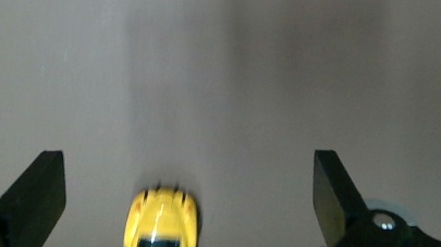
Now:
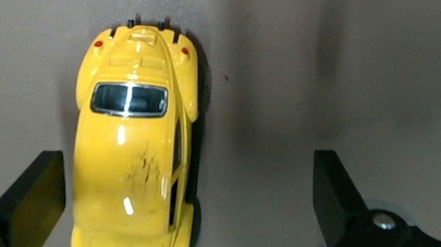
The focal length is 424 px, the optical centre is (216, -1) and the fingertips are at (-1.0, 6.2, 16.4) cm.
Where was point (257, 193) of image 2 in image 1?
out of view
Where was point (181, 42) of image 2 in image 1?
[187, 201]
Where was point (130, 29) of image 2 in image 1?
[156, 193]
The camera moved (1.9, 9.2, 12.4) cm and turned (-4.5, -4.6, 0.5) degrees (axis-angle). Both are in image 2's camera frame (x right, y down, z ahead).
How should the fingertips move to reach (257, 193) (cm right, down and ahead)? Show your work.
In image 1: out of view, so can't triangulate
Depth by eye ≈ 16.8 cm
Right of the camera = (x − centre x) × depth / focal length = (257 − 216) × 16.8 / 424 = 1.6 cm
Down from the camera = (y − centre y) × depth / focal length = (193 − (-1)) × 16.8 / 424 = 7.7 cm
Offset = (right, down, depth) − fingertips = (1.6, 7.7, 16.8) − (-1.0, 6.2, 16.4) = (2.6, 1.5, 0.4) cm
Is that point where the fingertips would close? maybe
